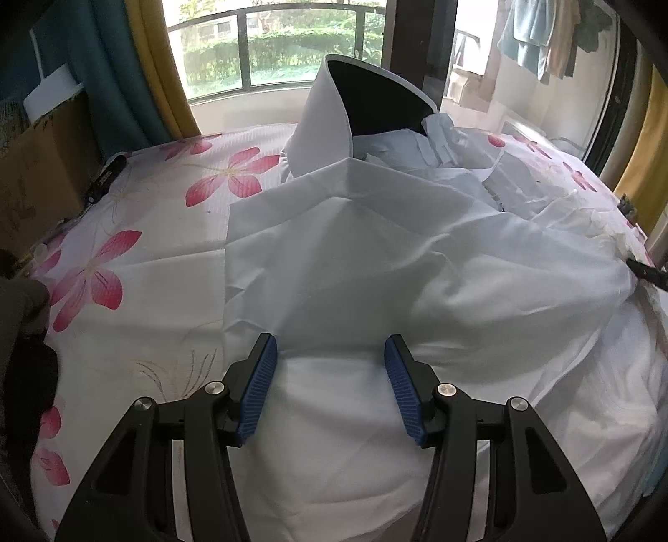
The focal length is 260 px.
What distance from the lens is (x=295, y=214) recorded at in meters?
0.134

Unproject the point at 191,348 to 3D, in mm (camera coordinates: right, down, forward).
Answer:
(-72, 39, 114)

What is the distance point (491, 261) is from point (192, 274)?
18.0 centimetres

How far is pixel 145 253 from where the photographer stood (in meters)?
0.151

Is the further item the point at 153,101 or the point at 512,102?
the point at 512,102

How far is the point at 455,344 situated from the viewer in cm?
11.4

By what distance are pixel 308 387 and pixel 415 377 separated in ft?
0.149

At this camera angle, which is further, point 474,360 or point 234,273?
point 234,273

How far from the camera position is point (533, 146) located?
0.350 m

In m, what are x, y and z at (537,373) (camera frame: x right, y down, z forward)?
(0.119, 0.058, 0.105)

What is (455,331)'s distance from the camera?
0.377 ft

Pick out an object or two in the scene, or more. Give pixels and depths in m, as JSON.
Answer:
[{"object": "large white thin-woven shirt", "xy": [376, 258], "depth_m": 0.124}]

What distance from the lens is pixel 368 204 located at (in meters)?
0.132

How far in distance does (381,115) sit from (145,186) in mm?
246

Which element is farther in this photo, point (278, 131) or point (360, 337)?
point (278, 131)

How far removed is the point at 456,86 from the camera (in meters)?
1.372

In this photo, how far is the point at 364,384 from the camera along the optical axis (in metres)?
0.104

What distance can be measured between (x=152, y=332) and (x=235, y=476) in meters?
0.089
